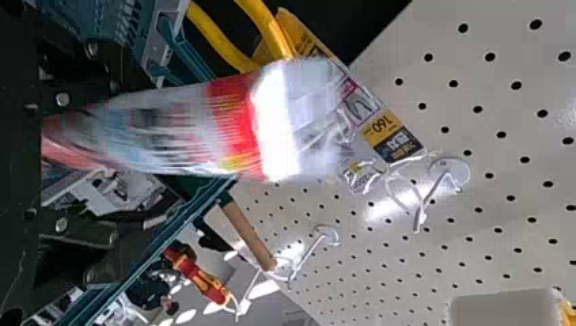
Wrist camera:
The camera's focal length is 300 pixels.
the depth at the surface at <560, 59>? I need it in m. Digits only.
0.195

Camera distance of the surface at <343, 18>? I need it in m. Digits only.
0.262

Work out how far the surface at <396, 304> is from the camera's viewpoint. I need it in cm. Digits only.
41.9

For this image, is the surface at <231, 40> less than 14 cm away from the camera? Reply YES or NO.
NO

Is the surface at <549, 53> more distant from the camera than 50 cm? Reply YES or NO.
NO

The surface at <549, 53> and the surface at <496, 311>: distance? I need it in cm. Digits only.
19.1

